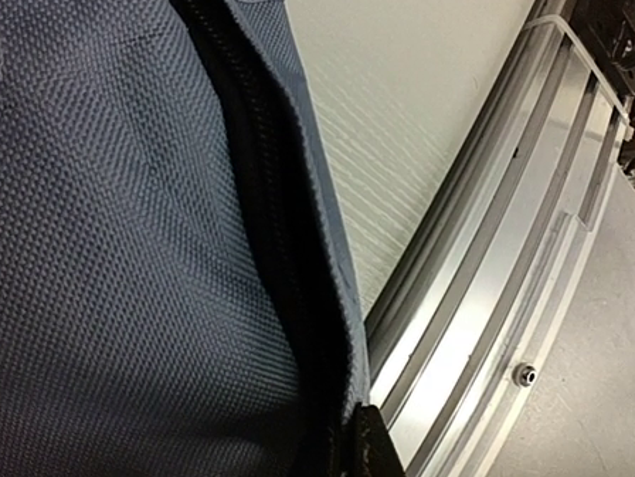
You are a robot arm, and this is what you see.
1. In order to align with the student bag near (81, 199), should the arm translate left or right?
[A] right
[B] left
[B]
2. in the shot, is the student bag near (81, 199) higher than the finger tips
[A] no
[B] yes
[B]
